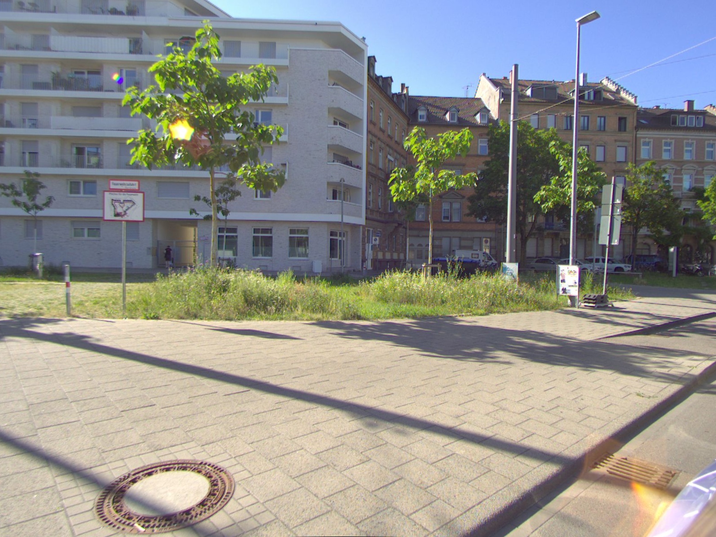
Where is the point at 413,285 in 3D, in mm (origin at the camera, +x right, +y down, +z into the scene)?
(1578, 477, 12800)

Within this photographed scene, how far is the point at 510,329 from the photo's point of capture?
883cm

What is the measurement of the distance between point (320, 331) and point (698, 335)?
26.9 ft

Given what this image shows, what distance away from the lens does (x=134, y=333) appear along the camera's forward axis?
677 cm

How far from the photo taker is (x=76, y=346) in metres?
5.88

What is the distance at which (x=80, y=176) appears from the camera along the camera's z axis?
1297 inches

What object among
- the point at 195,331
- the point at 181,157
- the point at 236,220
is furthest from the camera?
the point at 236,220

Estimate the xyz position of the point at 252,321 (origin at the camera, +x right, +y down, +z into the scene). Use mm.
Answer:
(-2007, 969, 8418)

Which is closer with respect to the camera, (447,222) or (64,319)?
(64,319)

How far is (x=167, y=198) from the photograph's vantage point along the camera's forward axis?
109 feet

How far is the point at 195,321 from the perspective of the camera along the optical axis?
8.04 m

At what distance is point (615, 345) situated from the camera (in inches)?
305

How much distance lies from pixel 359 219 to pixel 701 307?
2509 cm

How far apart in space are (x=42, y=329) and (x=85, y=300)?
4.00 metres

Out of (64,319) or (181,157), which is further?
(181,157)

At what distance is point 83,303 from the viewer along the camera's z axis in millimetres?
9972

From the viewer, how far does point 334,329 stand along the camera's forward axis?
26.1ft

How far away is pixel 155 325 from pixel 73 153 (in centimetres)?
3248

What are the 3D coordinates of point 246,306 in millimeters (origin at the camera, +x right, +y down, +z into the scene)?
(-2426, 804, 9643)

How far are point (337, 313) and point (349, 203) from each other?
86.7ft

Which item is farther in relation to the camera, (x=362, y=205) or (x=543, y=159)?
(x=362, y=205)

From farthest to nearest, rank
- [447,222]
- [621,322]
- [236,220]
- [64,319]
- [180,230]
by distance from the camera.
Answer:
[447,222] > [180,230] > [236,220] > [621,322] > [64,319]

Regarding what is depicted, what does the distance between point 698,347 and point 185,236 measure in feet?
133
